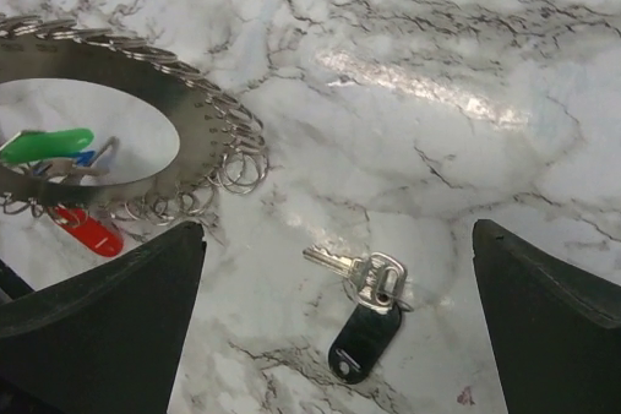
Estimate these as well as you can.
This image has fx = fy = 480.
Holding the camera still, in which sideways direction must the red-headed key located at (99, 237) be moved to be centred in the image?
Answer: right
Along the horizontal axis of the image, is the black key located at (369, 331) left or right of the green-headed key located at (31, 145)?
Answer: right
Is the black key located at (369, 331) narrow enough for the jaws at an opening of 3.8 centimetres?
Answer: yes
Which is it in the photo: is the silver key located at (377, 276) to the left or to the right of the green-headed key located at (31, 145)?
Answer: right
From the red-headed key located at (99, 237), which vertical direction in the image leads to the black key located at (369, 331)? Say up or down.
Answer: down
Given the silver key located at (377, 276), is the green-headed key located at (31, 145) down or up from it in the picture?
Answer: up
